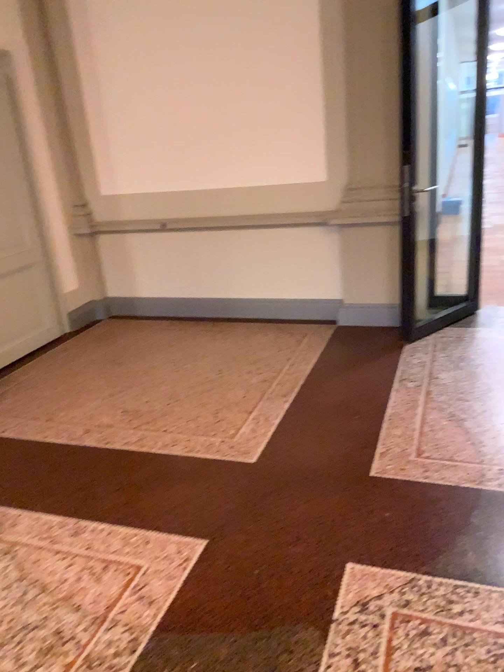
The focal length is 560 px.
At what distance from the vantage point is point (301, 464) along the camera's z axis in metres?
2.67

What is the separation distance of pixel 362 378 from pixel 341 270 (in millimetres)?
1171

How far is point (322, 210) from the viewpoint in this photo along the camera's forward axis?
14.2 feet

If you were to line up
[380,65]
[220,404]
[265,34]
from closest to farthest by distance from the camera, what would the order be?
1. [220,404]
2. [380,65]
3. [265,34]

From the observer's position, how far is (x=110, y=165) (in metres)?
4.81

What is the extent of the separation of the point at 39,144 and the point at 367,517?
3978mm

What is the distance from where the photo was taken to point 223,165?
4504mm

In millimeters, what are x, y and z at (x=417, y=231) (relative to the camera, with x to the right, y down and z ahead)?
(1203, -705, 4039)

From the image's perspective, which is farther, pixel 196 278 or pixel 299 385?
pixel 196 278

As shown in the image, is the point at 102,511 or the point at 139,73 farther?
the point at 139,73

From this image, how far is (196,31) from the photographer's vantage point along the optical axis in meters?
4.21

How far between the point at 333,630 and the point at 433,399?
168 cm

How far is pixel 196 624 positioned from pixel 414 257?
9.74ft

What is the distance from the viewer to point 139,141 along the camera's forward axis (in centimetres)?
466

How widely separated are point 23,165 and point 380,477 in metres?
3.66

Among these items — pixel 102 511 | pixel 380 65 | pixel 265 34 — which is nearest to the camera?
pixel 102 511

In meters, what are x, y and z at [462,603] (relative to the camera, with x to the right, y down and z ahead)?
(0.68, 0.89, 1.80)

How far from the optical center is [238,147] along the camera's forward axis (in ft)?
14.4

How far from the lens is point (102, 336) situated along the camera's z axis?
476 centimetres

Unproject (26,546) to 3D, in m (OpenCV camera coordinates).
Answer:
(-0.92, 0.89, 2.29)

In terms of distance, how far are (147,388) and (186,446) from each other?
842 millimetres

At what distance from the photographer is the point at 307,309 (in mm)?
4613
